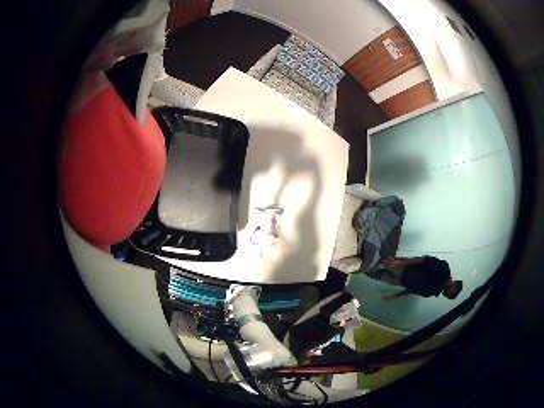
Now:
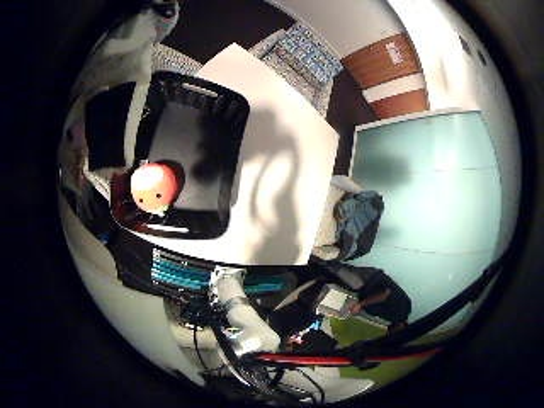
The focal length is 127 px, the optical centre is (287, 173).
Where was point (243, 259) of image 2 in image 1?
[261, 277]
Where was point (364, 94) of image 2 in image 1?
[371, 96]
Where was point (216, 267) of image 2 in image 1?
[231, 285]
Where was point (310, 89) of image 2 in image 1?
[314, 100]
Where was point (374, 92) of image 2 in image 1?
[381, 92]
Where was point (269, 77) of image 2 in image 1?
[270, 96]
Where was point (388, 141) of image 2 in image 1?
[401, 141]
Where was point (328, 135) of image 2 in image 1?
[338, 145]
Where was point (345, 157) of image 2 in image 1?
[360, 163]
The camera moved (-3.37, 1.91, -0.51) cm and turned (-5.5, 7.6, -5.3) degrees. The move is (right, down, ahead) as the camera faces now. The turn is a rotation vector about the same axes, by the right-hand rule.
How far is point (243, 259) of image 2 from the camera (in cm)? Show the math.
Match in image 1: (261, 277)
Lens distortion: too large to triangulate
Depth by eye ≈ 40.2 cm
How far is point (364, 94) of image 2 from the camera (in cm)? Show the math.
Match in image 1: (371, 96)
Lens distortion: too large to triangulate
Depth by eye ≈ 365.6 cm
